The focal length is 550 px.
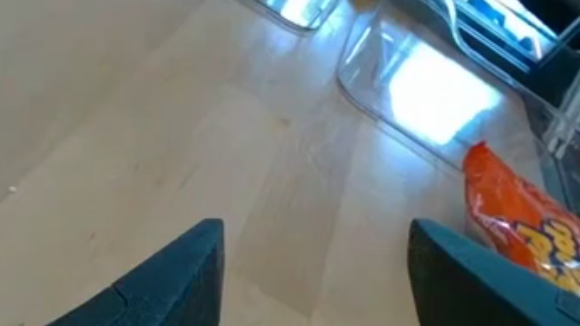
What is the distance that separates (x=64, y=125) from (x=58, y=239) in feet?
0.212

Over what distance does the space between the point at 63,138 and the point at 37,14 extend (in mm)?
92

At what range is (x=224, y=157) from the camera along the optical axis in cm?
30.2

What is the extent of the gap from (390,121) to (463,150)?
3.09 inches

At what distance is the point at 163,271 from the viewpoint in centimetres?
8.0

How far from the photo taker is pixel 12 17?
0.284 m

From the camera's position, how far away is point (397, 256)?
32.6cm

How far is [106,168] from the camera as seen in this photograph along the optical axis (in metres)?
0.253

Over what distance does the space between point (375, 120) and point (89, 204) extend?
24.6 cm

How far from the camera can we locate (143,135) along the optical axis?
280 mm

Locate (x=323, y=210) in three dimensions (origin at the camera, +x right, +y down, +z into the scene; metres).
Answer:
(0.019, 0.027, 0.318)

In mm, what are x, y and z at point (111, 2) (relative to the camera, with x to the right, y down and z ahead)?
(-115, -103, 341)

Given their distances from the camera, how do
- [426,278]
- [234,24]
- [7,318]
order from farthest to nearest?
1. [234,24]
2. [7,318]
3. [426,278]

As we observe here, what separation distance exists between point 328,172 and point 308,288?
0.093 meters

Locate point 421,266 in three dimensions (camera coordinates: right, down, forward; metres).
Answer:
(0.024, 0.019, 0.101)

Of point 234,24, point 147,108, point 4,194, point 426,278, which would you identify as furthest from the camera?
point 234,24

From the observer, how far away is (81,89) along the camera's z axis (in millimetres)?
278

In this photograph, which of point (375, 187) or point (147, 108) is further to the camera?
point (375, 187)

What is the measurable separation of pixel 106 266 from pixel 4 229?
0.042m

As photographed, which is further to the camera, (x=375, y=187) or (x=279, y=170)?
(x=375, y=187)

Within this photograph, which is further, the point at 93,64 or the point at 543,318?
the point at 93,64

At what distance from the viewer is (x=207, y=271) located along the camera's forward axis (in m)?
0.087

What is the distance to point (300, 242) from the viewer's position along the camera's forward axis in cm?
29.1
